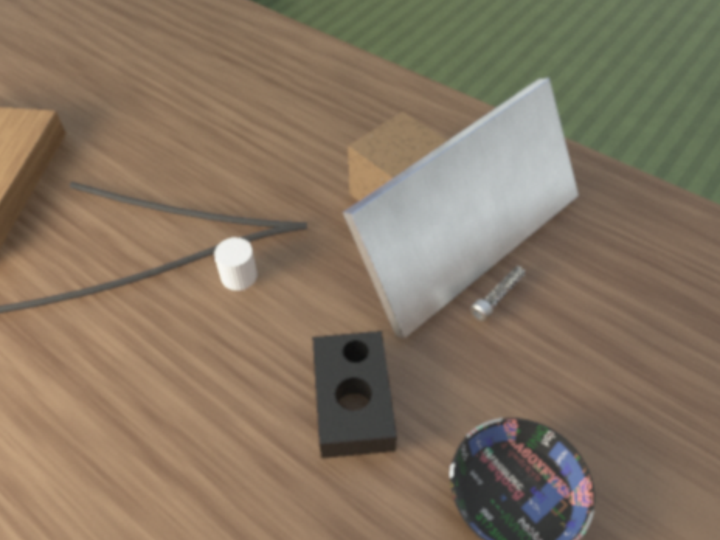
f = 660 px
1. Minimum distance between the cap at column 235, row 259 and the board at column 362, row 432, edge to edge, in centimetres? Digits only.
6.7
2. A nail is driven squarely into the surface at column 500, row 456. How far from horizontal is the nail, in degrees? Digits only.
90
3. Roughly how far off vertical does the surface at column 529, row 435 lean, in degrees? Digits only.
25
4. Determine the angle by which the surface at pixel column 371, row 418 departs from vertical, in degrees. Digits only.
90
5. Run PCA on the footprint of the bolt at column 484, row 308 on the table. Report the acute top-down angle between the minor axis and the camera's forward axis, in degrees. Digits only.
48
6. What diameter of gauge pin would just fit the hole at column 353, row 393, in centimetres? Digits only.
2.0
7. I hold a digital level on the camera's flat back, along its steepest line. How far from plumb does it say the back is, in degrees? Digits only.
52
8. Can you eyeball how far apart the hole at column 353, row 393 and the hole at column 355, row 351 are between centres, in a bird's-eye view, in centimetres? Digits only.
2.7
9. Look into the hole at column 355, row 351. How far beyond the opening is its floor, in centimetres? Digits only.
1.7
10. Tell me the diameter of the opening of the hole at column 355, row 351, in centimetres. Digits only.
1.5
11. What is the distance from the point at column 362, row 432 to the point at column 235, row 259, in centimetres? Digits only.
13.8
